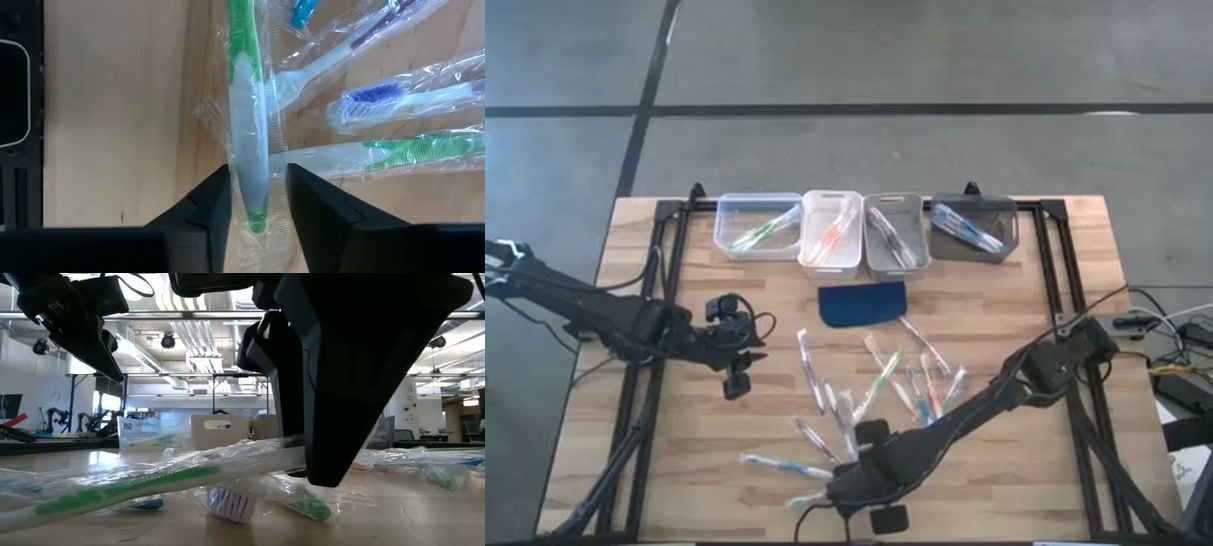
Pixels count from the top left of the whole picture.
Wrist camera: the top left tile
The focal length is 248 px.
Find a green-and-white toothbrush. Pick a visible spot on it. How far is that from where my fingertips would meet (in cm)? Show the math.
Where the fingertips would meet: at (265, 176), depth: about 10.9 cm
Green-and-white toothbrush: at (246, 113), depth: about 8.9 cm
Forward = object depth - fingertip depth = 8.9 - 10.9 = -2.0 cm
Right of the fingertips: about -0.9 cm
Down from the fingertips: about -2.6 cm
Straight-line distance = sqrt(forward^2 + right^2 + down^2) = sqrt((-2.0)^2 + (-0.9)^2 + (-2.6)^2) = 3.4 cm
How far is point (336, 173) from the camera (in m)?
0.116
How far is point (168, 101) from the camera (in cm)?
11.5
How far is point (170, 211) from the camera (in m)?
0.065
